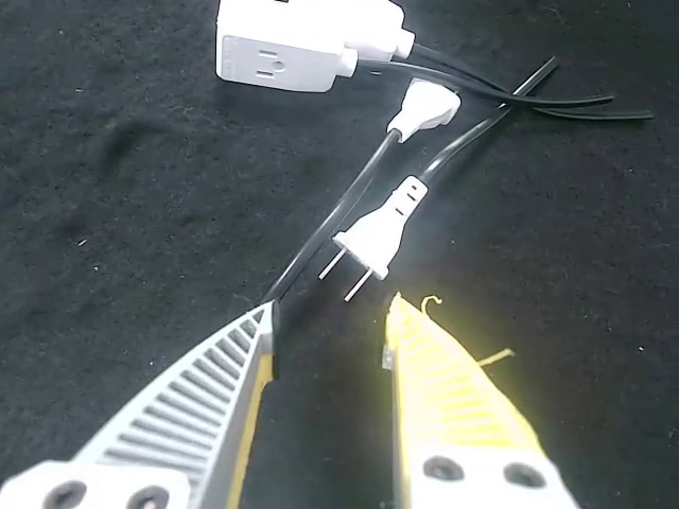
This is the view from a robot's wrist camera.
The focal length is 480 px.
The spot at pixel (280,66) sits 0.185 m from the camera.
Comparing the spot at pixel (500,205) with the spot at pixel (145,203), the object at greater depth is the spot at pixel (500,205).
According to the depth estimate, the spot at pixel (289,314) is 0.174 m from the camera.
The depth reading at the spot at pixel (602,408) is 0.183 m.
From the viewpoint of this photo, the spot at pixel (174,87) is 0.194 m away.
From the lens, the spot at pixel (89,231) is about 0.170 m away.
